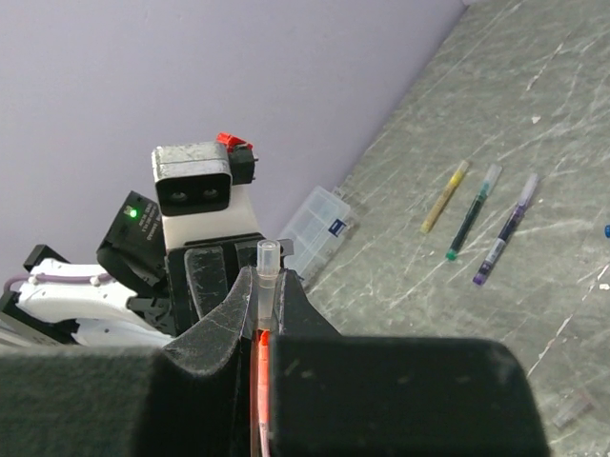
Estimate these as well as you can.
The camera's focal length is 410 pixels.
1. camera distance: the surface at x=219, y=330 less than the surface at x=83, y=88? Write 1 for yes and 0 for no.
1
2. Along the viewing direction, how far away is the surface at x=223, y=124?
It's about 73 cm away.
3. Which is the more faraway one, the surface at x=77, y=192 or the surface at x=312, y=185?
My answer is the surface at x=312, y=185.
